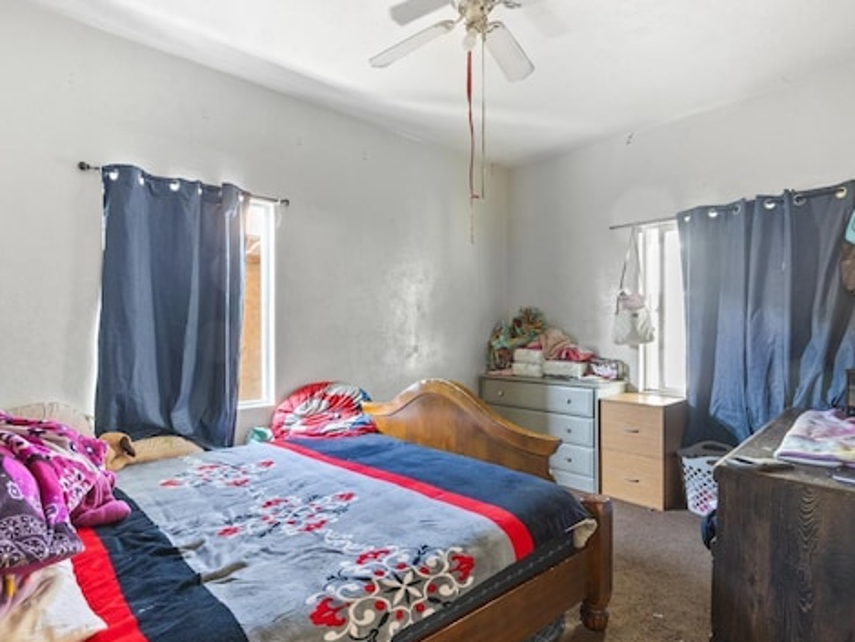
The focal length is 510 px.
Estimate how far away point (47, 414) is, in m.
2.266
